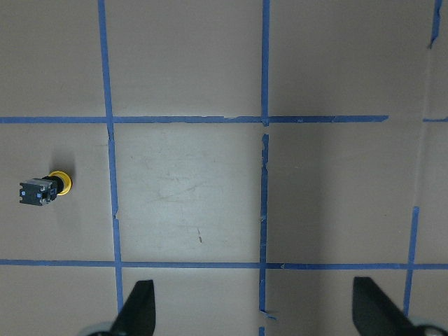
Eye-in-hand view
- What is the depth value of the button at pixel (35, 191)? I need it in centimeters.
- Around 44.9 cm
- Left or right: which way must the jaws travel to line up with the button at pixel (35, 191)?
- Left
